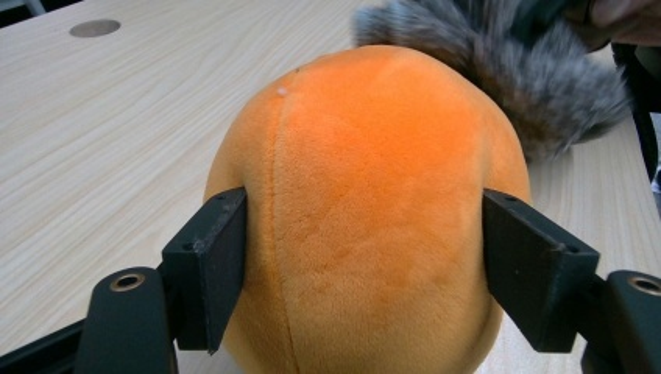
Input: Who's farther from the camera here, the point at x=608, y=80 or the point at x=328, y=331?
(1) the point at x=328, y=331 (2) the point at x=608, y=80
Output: 2
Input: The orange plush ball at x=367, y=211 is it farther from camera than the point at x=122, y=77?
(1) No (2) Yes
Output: 1
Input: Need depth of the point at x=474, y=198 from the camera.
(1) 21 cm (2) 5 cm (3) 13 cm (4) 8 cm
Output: 4
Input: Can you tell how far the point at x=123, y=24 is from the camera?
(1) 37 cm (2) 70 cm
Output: 1
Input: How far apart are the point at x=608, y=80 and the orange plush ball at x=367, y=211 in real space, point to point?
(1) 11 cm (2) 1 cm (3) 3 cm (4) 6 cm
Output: 1
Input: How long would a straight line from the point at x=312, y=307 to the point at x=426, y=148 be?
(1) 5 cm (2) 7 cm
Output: 1
